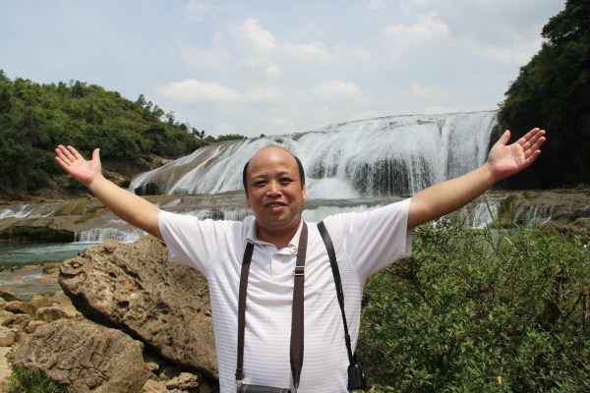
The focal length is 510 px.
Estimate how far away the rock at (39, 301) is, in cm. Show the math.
Endpoints: (29, 302), (52, 300)
Real size ≈ 36.0 cm
Size in the image = √((52 − 29)² + (302 − 300)²) = 23 px
Depth = focal length × real size ÷ size in the image = 510 × 36.0 ÷ 23 = 798.3 cm
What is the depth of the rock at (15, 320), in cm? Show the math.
Endpoints: (0, 320), (30, 320)
Real size ≈ 41.5 cm
Size in the image = 30 − 0 = 30 px
Depth = focal length × real size ÷ size in the image = 510 × 41.5 ÷ 30 = 705.5 cm
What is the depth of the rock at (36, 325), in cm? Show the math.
Endpoints: (28, 333), (45, 321)
Real size ≈ 25.8 cm
Size in the image = √((45 − 28)² + (333 − 321)²) = 21 px
Depth = focal length × real size ÷ size in the image = 510 × 25.8 ÷ 21 = 626.6 cm
